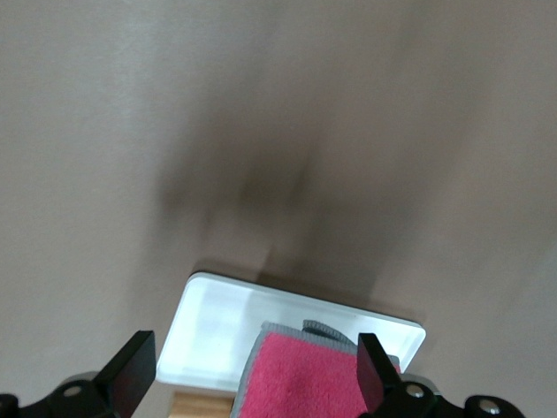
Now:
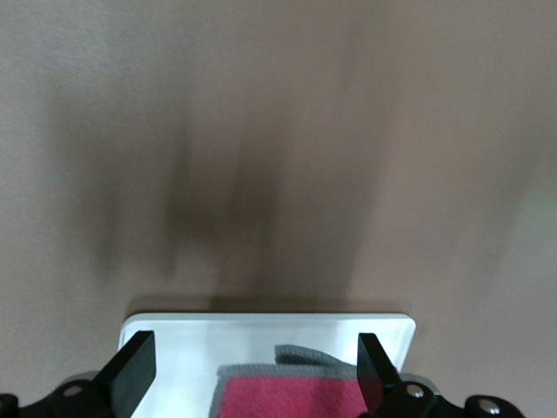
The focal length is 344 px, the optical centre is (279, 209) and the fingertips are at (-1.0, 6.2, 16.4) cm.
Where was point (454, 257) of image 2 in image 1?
[475, 284]
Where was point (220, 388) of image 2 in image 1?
[260, 337]
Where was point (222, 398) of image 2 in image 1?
[261, 345]
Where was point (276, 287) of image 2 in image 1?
[312, 276]
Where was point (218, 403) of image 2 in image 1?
[257, 348]
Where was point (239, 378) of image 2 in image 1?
[275, 334]
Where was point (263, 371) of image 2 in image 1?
[294, 334]
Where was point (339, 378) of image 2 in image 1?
[351, 354]
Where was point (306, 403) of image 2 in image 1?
[321, 365]
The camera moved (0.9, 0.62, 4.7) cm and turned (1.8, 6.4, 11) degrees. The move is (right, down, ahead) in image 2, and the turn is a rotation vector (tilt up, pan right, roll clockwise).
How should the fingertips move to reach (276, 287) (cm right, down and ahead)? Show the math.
Match in image 1: (312, 276)
Lens distortion: small
Without the rotation = (312, 276) rotated by (-1.8, -6.4, -11) degrees = (287, 283)
Shift in x = 287 - 276 = 11 px
Pixels from centre = 287 - 279 = 8 px
Depth = (focal length * move right - pixels from centre * move ahead) / shift = (344 * 0.9 - 8 * 4.7) / 11 = (309.6 - 37.6) / 11 = 272 / 11 = 24.7 cm
Right of the camera = (x - centre x) * depth / focal length = (276 - 279) * 24.7 / 344 = -0.2 cm
Down from the camera = (y - centre y) * depth / focal length = (287 - 209) * 24.7 / 344 = 5.6 cm
From the fingertips = (right, down, depth) - fingertips = (-0.2, 5.6, 24.7) - (-1.0, 6.2, 16.4) = (0.8, -0.6, 8.3) cm
Would closing now pinch that exact spot? no
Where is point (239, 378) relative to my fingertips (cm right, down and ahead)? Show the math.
Match in image 1: (275, 334)
Lens distortion: small
Without the rotation = (275, 334) rotated by (-1.8, -6.4, -11) degrees = (262, 349)
Shift in y = 349 - 378 = -29 px
Pixels from centre = 349 - 209 = 140 px
Depth = (focal length * move down - pixels from centre * move ahead) / shift = (344 * 0.62 - 140 * 4.7) / (-29) = (213.28 - 658) / (-29) = -444.72 / (-29) = 15.3 cm
Right of the camera = (x - centre x) * depth / focal length = (239 - 279) * 15.3 / 344 = -1.8 cm
Down from the camera = (y - centre y) * depth / focal length = (378 - 209) * 15.3 / 344 = 7.5 cm
From the fingertips = (right, down, depth) - fingertips = (-1.8, 7.5, 15.3) - (-1.0, 6.2, 16.4) = (-0.8, 1.3, -1.1) cm
Would closing now pinch that exact spot? maybe
